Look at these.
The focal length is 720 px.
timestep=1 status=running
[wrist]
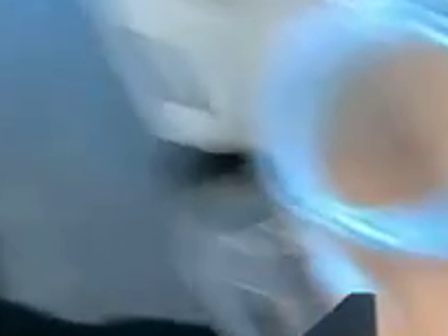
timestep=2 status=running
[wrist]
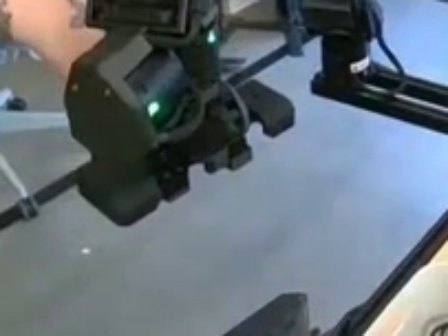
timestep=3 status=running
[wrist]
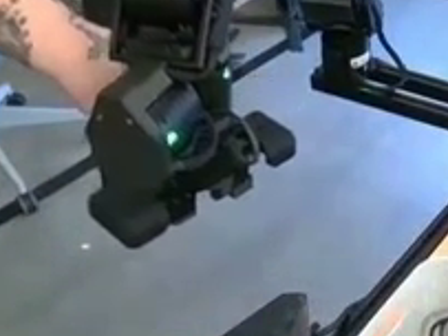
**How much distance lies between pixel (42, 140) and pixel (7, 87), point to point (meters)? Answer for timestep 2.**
0.39 m

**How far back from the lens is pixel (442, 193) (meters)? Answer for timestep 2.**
2.12 m

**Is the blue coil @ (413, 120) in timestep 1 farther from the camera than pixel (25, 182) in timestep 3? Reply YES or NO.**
NO

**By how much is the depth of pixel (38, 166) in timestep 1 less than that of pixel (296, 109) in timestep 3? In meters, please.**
0.56 m

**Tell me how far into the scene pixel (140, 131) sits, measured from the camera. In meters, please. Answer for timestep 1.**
1.77 m

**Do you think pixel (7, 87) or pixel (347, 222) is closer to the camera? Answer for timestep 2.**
pixel (347, 222)

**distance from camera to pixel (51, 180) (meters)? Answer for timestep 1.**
1.98 m

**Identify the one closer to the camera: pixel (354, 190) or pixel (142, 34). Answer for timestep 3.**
pixel (142, 34)

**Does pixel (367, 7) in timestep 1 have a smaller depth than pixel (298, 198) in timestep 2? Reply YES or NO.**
YES

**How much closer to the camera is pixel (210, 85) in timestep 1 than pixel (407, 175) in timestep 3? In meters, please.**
1.75 m

